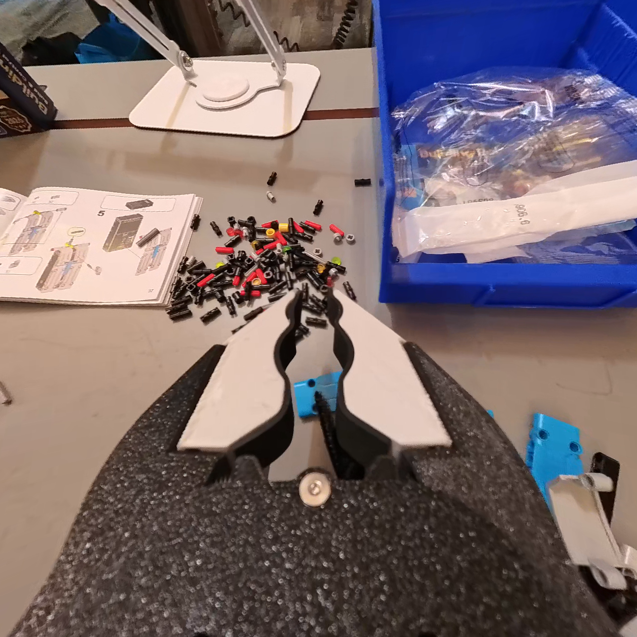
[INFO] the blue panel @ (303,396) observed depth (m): 0.18
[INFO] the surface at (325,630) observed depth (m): 0.04
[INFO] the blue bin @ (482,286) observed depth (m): 0.16
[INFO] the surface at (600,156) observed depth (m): 0.19
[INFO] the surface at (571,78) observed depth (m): 0.24
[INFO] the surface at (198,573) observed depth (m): 0.04
